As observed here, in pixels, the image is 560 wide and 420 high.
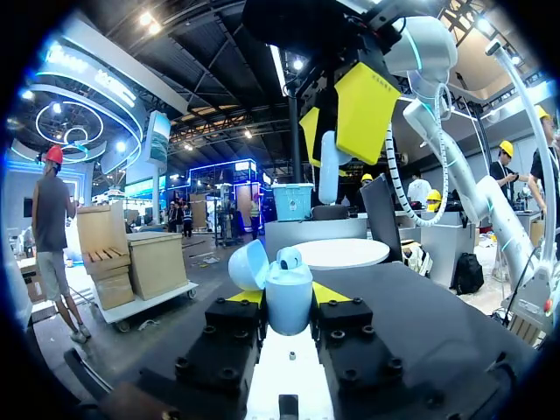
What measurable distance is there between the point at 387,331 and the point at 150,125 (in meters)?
3.991

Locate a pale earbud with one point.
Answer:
(328, 167)

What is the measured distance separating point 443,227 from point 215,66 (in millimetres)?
5140

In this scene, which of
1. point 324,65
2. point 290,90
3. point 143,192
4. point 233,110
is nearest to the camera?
point 324,65

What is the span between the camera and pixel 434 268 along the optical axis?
159.0cm

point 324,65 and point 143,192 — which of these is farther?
point 143,192

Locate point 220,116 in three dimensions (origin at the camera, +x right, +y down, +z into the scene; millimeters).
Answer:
(-2198, -3172, 5119)

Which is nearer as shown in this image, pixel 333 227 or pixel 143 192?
pixel 333 227

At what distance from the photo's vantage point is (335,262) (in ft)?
2.721

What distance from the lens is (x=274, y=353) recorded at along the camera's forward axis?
0.769 ft

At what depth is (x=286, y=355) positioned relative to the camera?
23.1cm

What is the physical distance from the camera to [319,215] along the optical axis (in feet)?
4.907

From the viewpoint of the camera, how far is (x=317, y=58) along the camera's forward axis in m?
0.095

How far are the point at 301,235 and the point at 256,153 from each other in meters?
5.463

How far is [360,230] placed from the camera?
4.897ft

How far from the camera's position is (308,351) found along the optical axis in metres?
0.239

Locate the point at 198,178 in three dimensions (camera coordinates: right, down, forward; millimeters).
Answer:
(-3209, -1254, 5925)

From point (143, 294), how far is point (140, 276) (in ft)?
0.492
